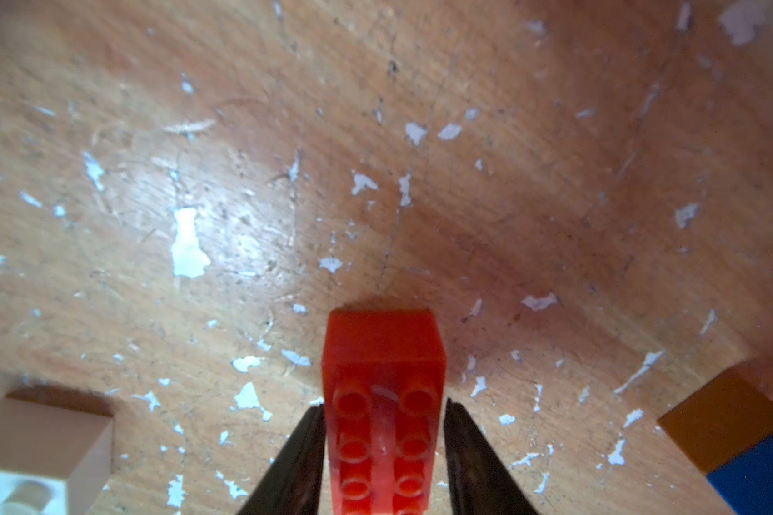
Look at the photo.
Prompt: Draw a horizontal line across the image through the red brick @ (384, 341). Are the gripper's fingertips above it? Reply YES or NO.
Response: NO

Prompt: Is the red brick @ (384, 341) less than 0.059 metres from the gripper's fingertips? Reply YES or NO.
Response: YES

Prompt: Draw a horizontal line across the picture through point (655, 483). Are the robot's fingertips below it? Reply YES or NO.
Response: NO

